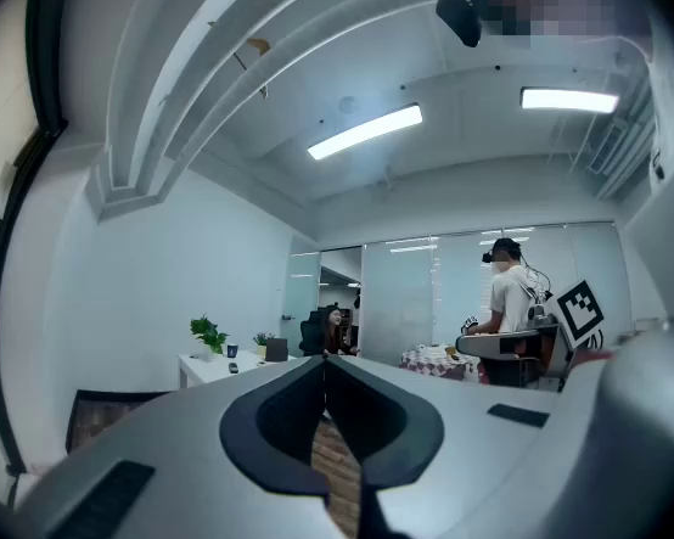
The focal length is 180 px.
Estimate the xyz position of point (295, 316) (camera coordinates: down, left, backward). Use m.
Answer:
(0.778, 0.679, -2.896)

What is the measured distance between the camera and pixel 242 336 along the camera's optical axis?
2086 millimetres

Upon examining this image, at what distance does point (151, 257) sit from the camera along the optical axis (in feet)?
4.105

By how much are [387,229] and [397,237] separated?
0.233 m

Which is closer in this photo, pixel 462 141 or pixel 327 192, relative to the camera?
pixel 462 141

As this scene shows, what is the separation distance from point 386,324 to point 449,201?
2148mm

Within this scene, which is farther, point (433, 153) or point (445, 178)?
point (445, 178)

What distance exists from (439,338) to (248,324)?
8.432 feet

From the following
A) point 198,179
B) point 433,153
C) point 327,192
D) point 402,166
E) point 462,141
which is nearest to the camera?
point 198,179

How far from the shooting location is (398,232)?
2898 millimetres

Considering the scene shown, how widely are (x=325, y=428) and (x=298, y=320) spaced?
68.56 inches

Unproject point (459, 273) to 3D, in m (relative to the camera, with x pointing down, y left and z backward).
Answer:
(0.052, -1.718, -2.357)

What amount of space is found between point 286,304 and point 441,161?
325.1cm

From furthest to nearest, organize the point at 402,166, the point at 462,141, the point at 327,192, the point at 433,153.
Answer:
1. the point at 327,192
2. the point at 402,166
3. the point at 433,153
4. the point at 462,141

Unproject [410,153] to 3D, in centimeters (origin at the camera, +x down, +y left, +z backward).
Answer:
(-168.9, -110.0, -236.8)

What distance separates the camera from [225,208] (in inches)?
77.52

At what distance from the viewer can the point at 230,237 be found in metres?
2.025

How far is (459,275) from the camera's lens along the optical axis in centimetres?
235.2

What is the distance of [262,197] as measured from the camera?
8.630 ft

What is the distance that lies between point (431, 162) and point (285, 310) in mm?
3215

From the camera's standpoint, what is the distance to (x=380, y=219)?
309.2 centimetres

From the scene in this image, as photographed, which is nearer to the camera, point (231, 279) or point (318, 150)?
point (318, 150)

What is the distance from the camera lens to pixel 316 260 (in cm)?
347.8
